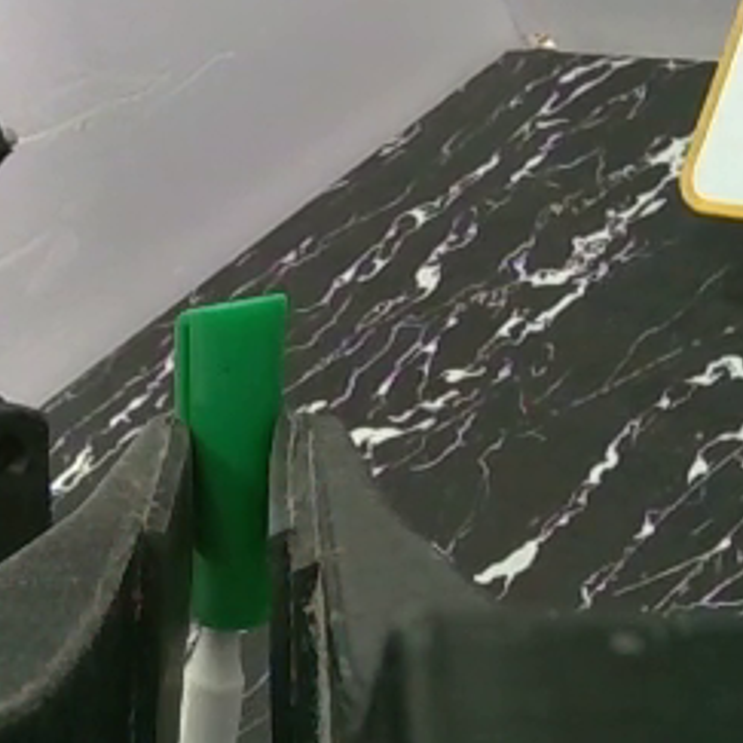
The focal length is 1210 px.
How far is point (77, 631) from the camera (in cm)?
7.9
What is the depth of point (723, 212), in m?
0.538
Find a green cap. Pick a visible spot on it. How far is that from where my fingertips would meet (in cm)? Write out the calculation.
Where the fingertips would meet: at (239, 437), depth: about 14.9 cm
Green cap: at (224, 343), depth: about 14.2 cm
Forward = object depth - fingertip depth = 14.2 - 14.9 = -0.7 cm
Right of the fingertips: about -0.1 cm
Down from the fingertips: about -1.2 cm
Straight-line distance = sqrt(forward^2 + right^2 + down^2) = sqrt((-0.7)^2 + (-0.1)^2 + (-1.2)^2) = 1.4 cm
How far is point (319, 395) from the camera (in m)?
0.629
